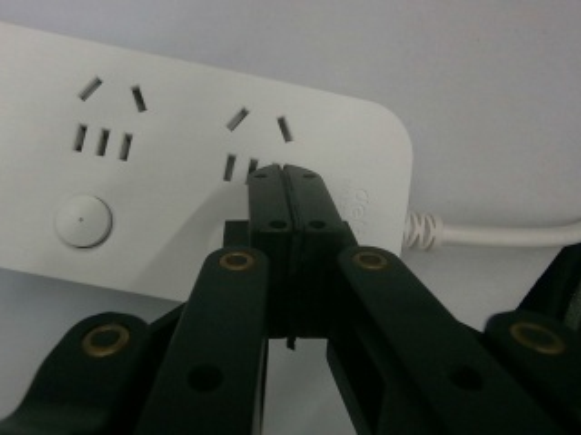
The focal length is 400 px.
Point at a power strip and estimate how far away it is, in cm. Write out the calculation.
Location: (68, 149)
Edge pixels: (105, 285), (148, 55)
Span in the image = √((148 - 105)² + (285 - 55)²) = 234 px
True span ≈ 6.7 cm
Distance = focal length · true span / span in the image = 400 · 6.7 / 234 = 11.5 cm
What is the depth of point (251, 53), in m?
0.15
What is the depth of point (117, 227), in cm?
10.9
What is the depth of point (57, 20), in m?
0.14
